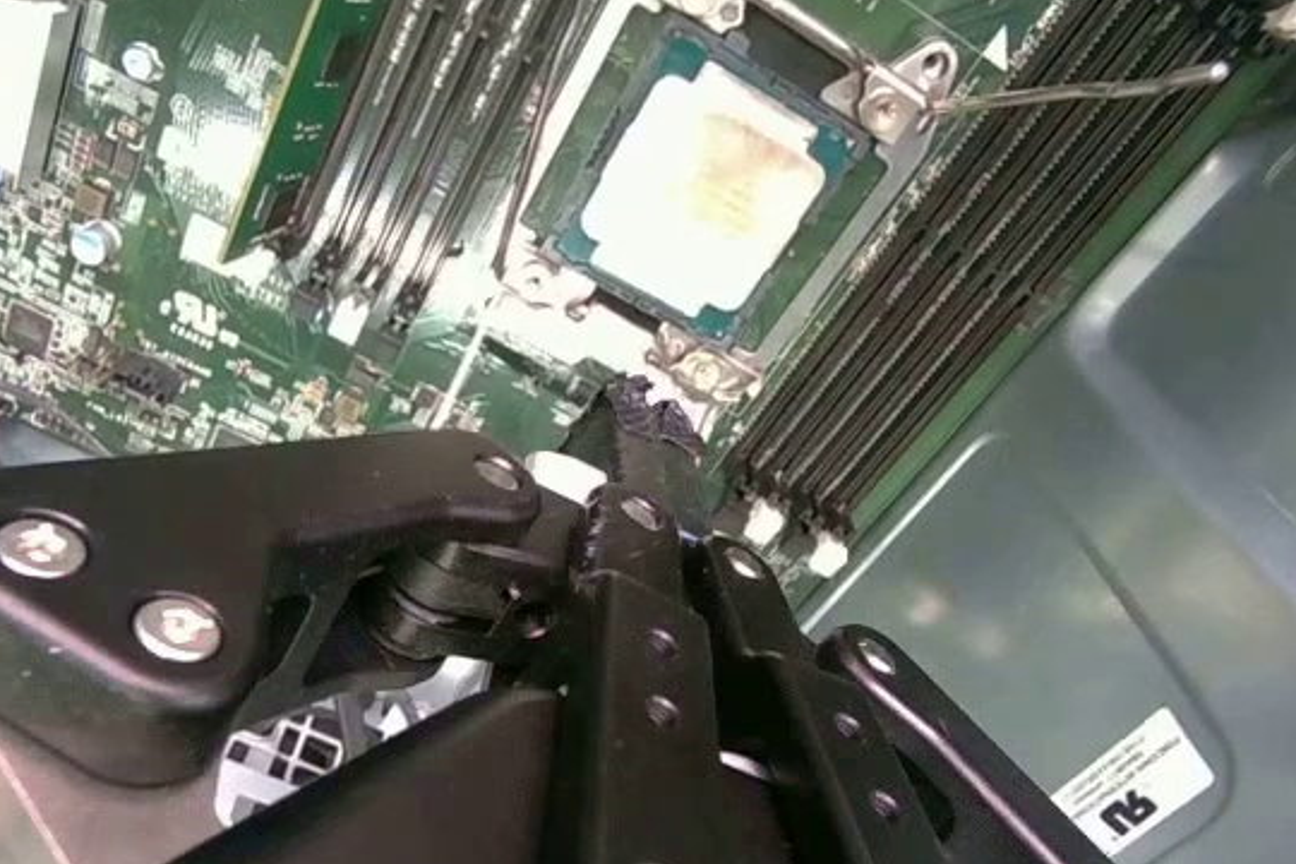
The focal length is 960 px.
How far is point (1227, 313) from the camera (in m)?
0.19
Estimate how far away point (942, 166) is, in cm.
20.8
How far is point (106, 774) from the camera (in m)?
0.07
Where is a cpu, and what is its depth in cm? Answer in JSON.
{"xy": [726, 162], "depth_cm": 20.4}
